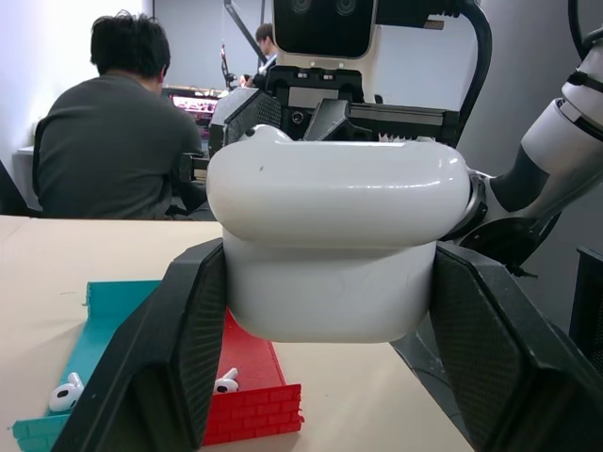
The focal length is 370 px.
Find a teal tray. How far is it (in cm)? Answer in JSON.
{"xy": [89, 329], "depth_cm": 36.4}
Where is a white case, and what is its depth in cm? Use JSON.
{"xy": [330, 236], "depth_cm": 7.7}
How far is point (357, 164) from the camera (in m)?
0.073
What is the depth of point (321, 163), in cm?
7.4
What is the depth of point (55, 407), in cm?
25.4
